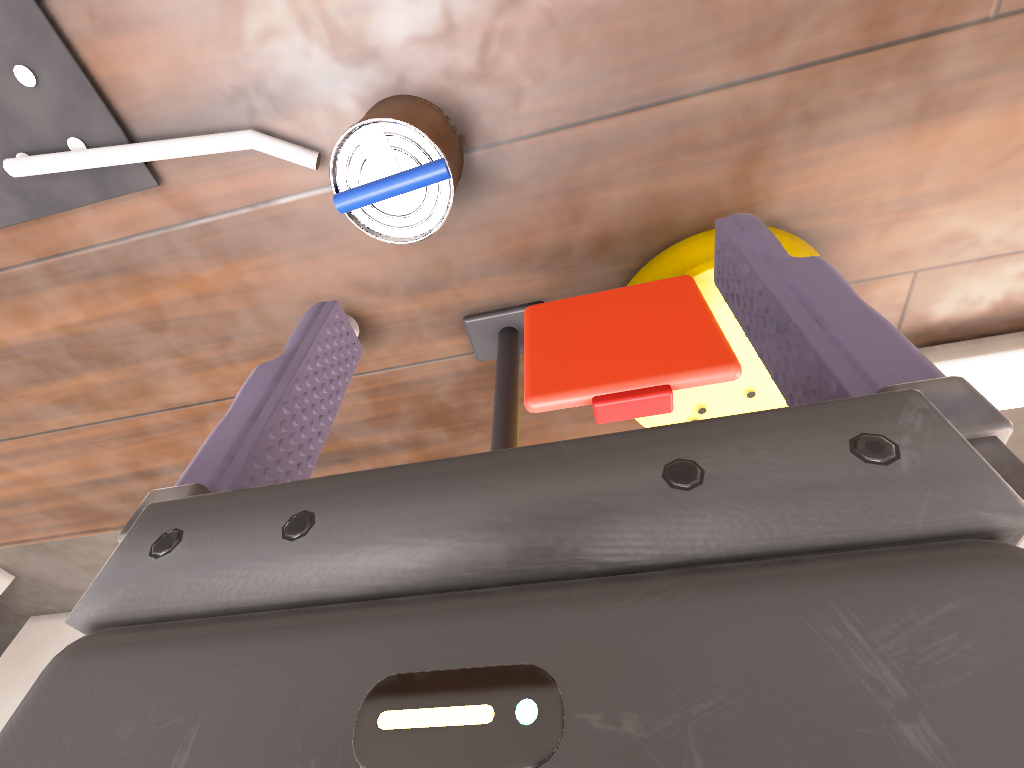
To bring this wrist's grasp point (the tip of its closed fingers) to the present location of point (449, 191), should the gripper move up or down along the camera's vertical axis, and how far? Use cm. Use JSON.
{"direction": "up", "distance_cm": 7.0}

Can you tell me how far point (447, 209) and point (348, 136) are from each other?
5.6 centimetres

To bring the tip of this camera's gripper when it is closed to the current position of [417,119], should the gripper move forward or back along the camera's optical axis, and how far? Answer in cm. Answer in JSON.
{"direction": "forward", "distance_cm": 9.3}

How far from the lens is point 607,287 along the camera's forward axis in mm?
344

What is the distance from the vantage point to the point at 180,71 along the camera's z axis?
0.871ft

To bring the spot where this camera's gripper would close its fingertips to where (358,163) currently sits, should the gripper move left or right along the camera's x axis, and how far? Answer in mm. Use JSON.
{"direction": "left", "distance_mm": 79}

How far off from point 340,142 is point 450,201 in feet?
0.19

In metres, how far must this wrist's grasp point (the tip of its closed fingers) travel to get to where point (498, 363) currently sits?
0.18

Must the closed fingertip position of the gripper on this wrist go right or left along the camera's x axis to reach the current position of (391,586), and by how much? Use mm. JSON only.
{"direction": "left", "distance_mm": 17}

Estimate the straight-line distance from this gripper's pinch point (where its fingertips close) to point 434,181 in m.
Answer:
0.12

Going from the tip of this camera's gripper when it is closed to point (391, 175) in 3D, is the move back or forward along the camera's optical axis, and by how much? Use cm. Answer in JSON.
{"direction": "forward", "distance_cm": 9.4}

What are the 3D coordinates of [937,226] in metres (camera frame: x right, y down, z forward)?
(0.267, -0.099, 0.313)

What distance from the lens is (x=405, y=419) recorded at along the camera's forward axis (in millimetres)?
429

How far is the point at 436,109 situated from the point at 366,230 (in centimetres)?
7.8

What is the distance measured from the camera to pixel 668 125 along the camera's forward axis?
27.8cm

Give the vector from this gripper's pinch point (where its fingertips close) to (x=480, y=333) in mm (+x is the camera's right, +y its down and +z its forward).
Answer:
(-26, -8, 210)

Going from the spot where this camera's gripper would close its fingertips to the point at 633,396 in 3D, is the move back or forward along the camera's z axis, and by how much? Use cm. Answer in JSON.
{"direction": "forward", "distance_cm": 7.4}

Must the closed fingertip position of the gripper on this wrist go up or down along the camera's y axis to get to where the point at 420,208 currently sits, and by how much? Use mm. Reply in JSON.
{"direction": "up", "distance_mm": 63}

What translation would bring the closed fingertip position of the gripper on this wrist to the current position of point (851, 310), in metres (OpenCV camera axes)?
(0.060, 0.014, -0.057)

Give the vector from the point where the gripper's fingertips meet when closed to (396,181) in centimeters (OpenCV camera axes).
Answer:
(-5.9, -7.0, 9.2)
